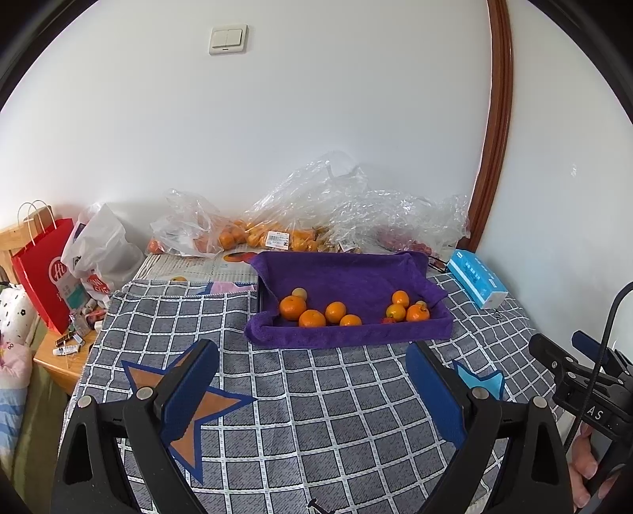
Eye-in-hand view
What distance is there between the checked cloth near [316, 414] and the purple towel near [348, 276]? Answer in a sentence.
My estimate is 29.8 cm.
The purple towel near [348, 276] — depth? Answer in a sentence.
The camera is 49.5 cm from the purple towel near [348, 276].
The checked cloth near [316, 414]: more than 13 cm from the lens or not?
Yes
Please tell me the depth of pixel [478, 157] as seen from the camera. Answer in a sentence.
Pixel [478, 157] sits about 58.8 cm away.
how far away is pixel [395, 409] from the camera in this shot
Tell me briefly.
26.3 cm from the camera.
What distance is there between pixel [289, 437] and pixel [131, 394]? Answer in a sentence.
That's roughly 21.0 cm.
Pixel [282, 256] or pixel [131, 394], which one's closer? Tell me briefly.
Pixel [131, 394].
